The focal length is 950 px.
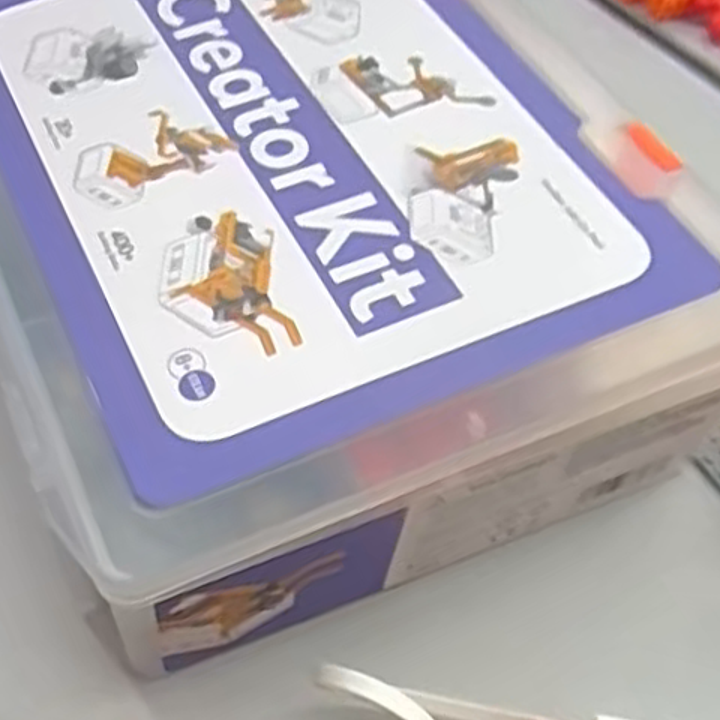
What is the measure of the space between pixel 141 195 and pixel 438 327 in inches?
4.31

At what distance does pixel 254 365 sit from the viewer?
281mm

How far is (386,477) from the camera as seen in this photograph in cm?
26.6

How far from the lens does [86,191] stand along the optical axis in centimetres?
31.6

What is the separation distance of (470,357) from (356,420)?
0.041 meters

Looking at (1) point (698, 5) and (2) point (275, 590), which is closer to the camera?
(2) point (275, 590)

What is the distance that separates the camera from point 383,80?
1.185 feet

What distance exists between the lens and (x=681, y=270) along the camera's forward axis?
1.029ft

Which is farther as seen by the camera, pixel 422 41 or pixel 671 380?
pixel 422 41

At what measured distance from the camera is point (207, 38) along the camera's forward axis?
1.214 ft

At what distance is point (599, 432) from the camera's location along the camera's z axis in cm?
30.6

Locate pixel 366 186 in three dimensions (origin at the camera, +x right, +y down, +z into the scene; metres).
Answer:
(0.001, -0.057, 0.327)

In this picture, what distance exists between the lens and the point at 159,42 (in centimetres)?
36.7

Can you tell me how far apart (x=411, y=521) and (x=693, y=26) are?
0.383 meters

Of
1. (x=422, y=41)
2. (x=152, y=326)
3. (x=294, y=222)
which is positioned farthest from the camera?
(x=422, y=41)

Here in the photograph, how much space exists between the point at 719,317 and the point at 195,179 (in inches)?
6.74

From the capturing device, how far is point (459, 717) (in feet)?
0.987

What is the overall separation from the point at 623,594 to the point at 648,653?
2.2 centimetres

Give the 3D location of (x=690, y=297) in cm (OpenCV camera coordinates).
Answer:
(10.0, -1.8, 30.8)

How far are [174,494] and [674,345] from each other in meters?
0.154

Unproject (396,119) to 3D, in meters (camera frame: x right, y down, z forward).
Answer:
(0.012, -0.084, 0.350)

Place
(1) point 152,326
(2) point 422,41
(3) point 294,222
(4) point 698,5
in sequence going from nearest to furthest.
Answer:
1. (1) point 152,326
2. (3) point 294,222
3. (2) point 422,41
4. (4) point 698,5

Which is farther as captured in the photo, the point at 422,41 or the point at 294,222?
the point at 422,41
